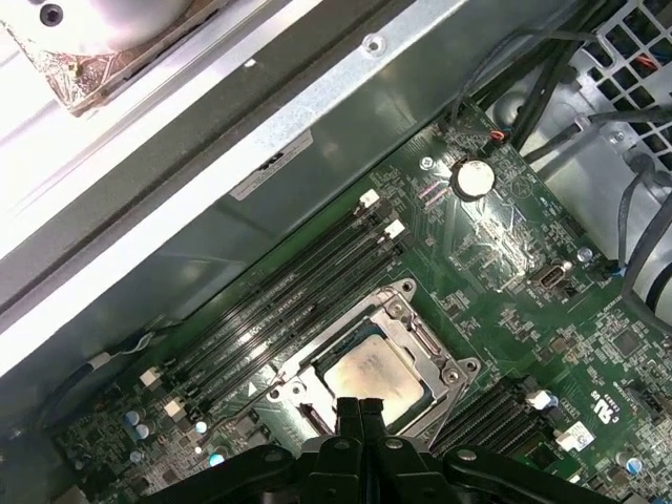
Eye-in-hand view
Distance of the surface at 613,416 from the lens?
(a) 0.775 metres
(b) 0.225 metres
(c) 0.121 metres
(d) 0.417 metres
b
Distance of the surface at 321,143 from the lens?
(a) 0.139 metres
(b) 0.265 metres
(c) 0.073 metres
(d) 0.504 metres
a
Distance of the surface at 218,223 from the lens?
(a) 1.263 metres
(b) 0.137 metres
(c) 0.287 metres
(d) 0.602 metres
b
